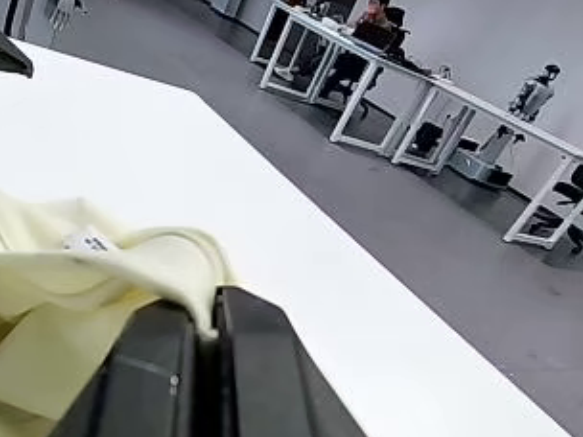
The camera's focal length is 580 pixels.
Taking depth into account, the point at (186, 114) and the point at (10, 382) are 61.6 cm apart.
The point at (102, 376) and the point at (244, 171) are 58.1 cm apart.
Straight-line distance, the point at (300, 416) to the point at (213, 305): 3.0 cm.
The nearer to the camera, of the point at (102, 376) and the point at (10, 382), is the point at (102, 376).
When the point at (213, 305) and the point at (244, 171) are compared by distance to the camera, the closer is the point at (213, 305).
